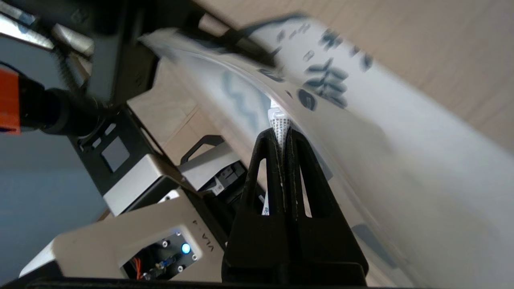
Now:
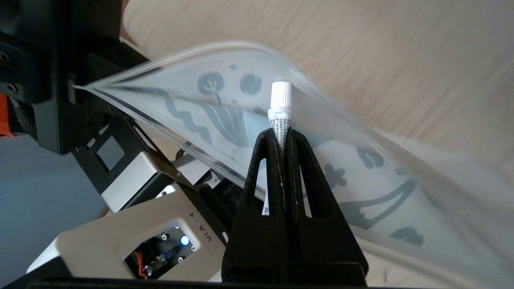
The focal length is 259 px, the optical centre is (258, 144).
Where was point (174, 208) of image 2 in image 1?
[177, 214]
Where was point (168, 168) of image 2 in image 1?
[172, 172]
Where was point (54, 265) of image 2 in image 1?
[48, 269]
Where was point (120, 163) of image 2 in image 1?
[124, 164]
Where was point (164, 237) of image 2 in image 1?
[164, 244]
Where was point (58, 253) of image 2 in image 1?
[53, 256]
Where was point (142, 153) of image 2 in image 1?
[147, 155]
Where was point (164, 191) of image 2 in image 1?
[168, 196]
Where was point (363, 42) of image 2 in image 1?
[387, 47]
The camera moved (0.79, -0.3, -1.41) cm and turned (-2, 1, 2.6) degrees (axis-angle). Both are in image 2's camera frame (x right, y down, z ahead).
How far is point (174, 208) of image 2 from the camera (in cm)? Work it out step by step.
Match in image 1: (177, 214)
Lens distortion: small
Without the rotation = (177, 214) rotated by (2, -1, -2.6) degrees = (176, 208)
Shift in x = 176 − 174 = 2 px, too small to triangulate
Depth by eye ≈ 45.4 cm
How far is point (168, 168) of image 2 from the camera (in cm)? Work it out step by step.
Match in image 1: (172, 172)
Lens distortion: small
Without the rotation = (172, 172) rotated by (2, -1, -2.6) degrees = (168, 167)
Shift in y = 167 − 168 = -1 px, too small to triangulate
Depth by eye ≈ 52.6 cm
